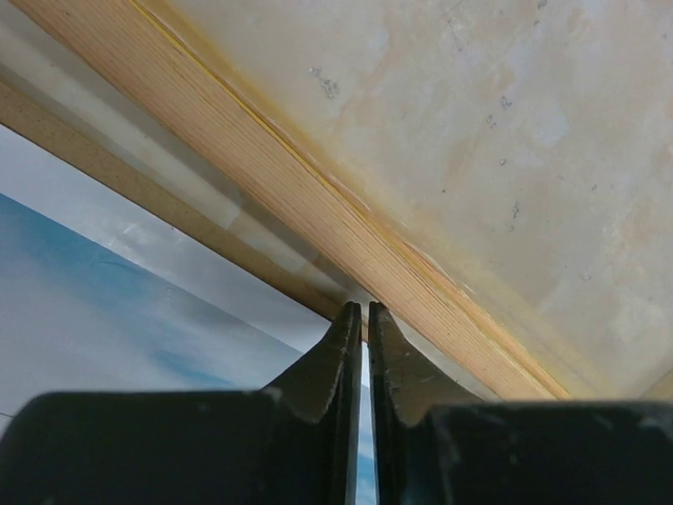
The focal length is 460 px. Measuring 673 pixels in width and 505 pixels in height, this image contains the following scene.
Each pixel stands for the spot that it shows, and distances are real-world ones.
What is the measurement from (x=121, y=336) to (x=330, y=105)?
9.1cm

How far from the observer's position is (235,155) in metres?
0.120

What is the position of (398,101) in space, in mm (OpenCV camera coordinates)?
(18, -43, 129)

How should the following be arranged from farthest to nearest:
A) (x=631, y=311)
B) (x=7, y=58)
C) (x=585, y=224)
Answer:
(x=631, y=311), (x=585, y=224), (x=7, y=58)

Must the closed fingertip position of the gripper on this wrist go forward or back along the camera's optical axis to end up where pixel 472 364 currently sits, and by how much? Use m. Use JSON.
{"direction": "forward", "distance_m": 0.027}

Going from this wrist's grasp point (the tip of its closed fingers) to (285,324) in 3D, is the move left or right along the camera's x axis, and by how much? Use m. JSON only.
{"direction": "left", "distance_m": 0.026}

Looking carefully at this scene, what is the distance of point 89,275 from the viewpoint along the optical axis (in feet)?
0.420

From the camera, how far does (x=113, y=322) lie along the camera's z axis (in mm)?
136

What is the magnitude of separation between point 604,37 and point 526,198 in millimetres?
55

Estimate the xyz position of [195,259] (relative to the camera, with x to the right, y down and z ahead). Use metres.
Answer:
(-0.041, 0.002, 0.134)

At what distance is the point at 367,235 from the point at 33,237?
0.292 feet

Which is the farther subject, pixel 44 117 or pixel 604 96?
pixel 604 96

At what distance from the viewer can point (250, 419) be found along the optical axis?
3.3cm

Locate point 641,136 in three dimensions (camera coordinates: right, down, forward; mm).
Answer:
(111, -42, 157)

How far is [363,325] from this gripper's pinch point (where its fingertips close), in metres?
0.012

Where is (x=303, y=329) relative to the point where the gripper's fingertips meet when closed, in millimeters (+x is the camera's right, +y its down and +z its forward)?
(-20, 7, 5)

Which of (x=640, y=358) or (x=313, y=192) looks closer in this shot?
(x=313, y=192)

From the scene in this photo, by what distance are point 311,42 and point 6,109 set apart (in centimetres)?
7.3

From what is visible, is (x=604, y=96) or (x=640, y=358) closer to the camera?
(x=604, y=96)

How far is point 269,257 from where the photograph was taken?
141mm

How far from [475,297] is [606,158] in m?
0.069

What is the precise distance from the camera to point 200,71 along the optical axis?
0.109 metres

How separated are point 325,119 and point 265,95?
1.7 centimetres

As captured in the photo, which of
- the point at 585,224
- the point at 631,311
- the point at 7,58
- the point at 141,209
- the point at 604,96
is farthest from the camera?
the point at 631,311

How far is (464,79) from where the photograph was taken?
0.131 meters

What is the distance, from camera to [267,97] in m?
0.120

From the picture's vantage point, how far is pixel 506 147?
14.5 cm
